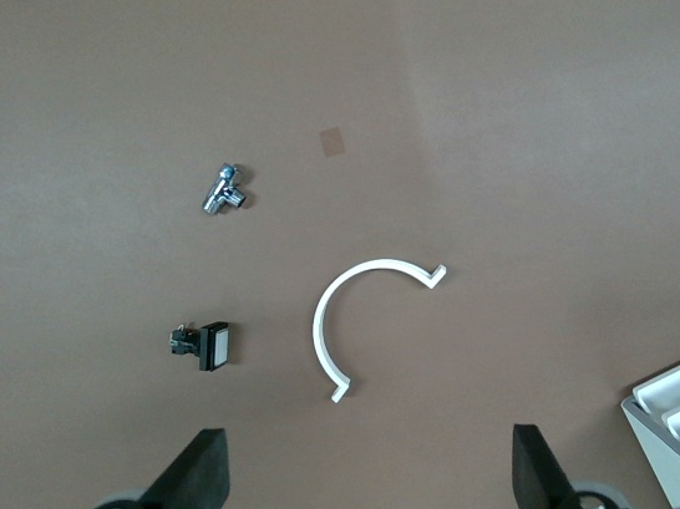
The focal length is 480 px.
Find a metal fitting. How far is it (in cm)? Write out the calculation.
Position in the image: (222, 193)
Edges: (217, 212), (238, 173)
Size in the image = √((238 − 217)² + (212 − 173)²) = 44 px
Actual size ≈ 5.1 cm
Distance = focal length × actual size ÷ size in the image = 480 × 5.1 ÷ 44 = 55.6 cm
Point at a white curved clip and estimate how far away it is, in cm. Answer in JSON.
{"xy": [427, 279], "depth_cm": 53.9}
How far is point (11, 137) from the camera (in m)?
0.541
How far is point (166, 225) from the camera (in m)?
0.551
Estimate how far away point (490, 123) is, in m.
0.545
